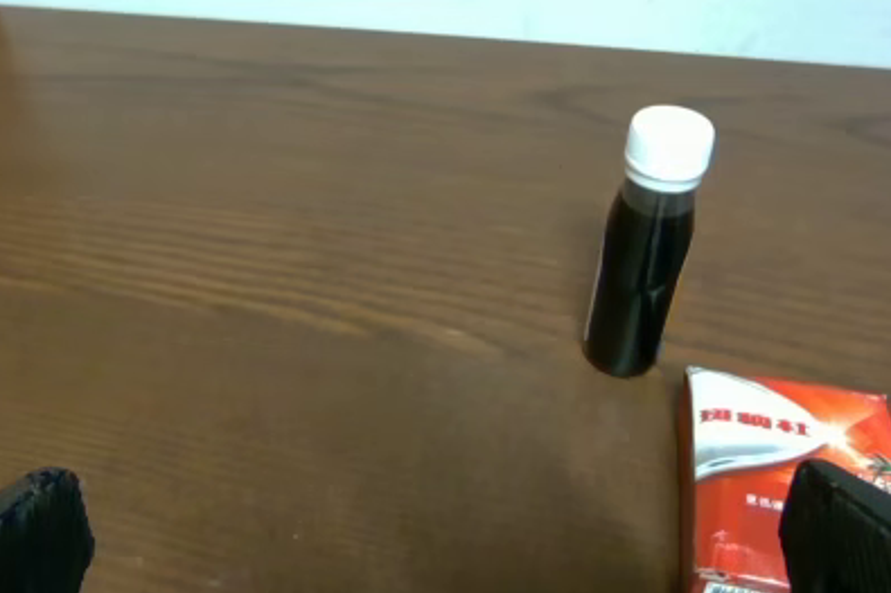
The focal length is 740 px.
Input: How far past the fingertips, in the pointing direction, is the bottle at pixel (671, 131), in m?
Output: 0.173 m forward.
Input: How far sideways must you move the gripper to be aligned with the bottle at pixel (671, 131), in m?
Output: Probably 0.088 m to the right.
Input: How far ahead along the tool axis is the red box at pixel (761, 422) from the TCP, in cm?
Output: Something like 13.3 cm.
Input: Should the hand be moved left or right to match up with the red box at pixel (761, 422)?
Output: Right, I think.
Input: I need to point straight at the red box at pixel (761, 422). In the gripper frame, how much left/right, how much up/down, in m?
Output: The gripper should go 0.121 m to the right and 0.098 m down.
